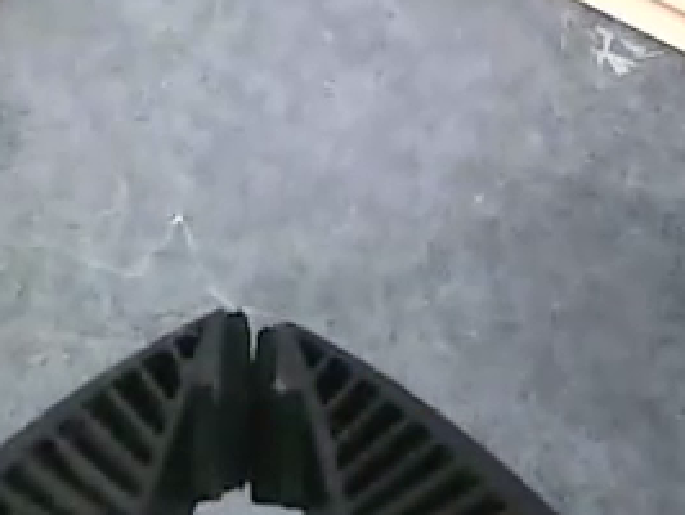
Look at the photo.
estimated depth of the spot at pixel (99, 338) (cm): 20.9
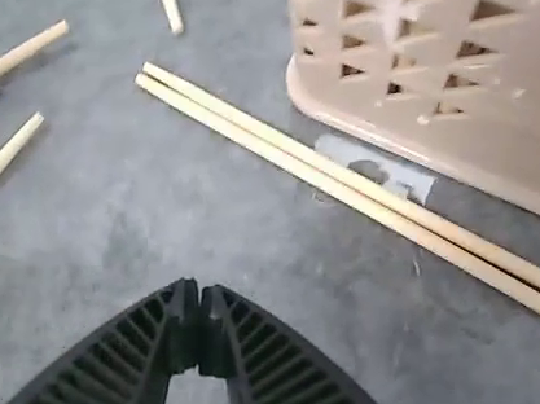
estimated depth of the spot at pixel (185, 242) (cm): 20.6
